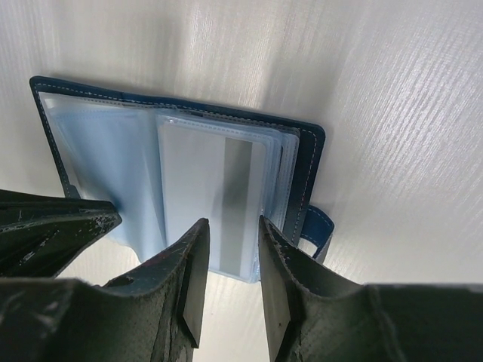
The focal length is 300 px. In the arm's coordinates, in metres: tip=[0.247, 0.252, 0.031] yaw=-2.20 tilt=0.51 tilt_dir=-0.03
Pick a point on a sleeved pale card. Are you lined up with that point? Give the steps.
Sleeved pale card: at (196, 188)
Going straight down, the gripper lands at: (240, 211)
Error right in the picture ≈ -0.025 m
Error up in the picture ≈ 0.010 m
Picture right, in the arm's axes = (cos(yaw), sin(yaw)) = (cos(-2.20), sin(-2.20)) = (-0.589, -0.808)
Picture up, in the arm's axes = (-sin(yaw), cos(yaw)) = (0.808, -0.589)
Move = error right × picture right + error up × picture up = -0.025 × (-0.589, -0.808) + 0.010 × (0.808, -0.589) = (0.023, 0.014) m
Target = tip + move = (0.247, 0.252) + (0.023, 0.014) = (0.270, 0.266) m
Distance to move = √(0.023² + 0.014²) = 0.027 m
Lined up (within 0.02 m)? 0.027 ≥ 0.02, so no
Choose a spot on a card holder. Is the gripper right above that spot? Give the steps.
Card holder: at (306, 166)
Going straight down, the gripper lands at: (240, 211)
Error right in the picture ≈ 0.032 m
Error up in the picture ≈ 0.029 m
Picture right, in the arm's axes = (cos(yaw), sin(yaw)) = (cos(-2.20), sin(-2.20)) = (-0.589, -0.808)
Picture up, in the arm's axes = (-sin(yaw), cos(yaw)) = (0.808, -0.589)
Move = error right × picture right + error up × picture up = 0.032 × (-0.589, -0.808) + 0.029 × (0.808, -0.589) = (0.005, -0.043) m
Target = tip + move = (0.247, 0.252) + (0.005, -0.043) = (0.252, 0.209) m
Distance to move = √(0.005² + (-0.043)²) = 0.043 m
Lined up (within 0.02 m)? 0.043 ≥ 0.02, so no
